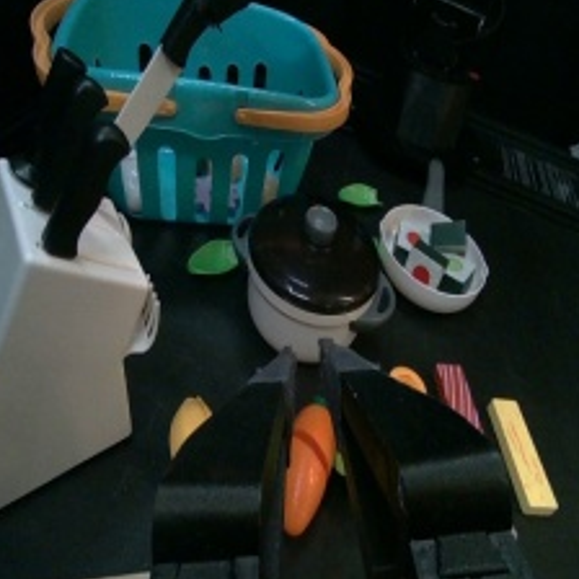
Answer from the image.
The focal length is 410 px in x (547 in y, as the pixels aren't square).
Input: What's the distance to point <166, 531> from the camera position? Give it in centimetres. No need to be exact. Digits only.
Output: 7
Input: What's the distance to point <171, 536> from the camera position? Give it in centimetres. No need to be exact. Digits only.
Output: 7
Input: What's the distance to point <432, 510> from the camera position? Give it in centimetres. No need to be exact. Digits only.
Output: 7
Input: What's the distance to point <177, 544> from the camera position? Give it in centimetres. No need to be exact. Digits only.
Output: 7
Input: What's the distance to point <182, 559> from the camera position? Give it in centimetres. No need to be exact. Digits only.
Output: 7
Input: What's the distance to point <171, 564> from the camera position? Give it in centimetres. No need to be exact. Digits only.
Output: 7
